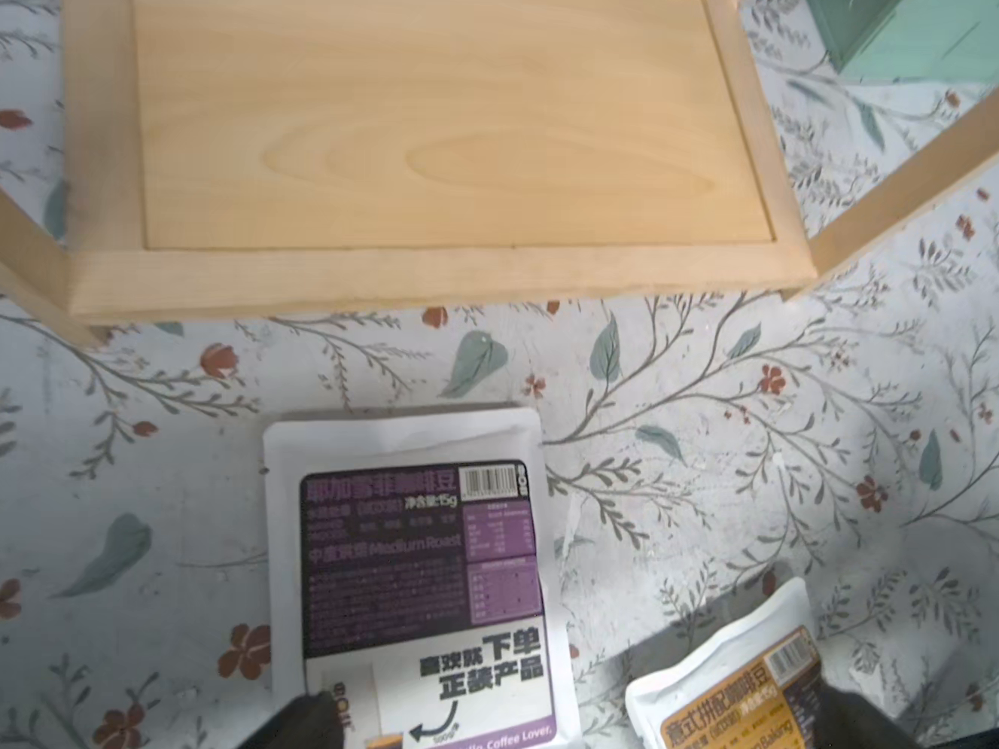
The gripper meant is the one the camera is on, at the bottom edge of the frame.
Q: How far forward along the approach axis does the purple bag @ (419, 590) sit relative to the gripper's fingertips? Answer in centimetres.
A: 6.7 centimetres
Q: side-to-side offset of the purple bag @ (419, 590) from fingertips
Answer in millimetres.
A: left: 50 millimetres
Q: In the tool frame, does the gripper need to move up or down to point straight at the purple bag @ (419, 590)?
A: down
